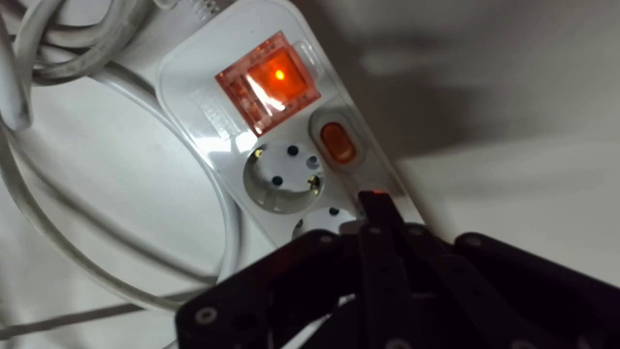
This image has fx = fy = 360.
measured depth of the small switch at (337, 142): 17 centimeters.
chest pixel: Chest not visible.
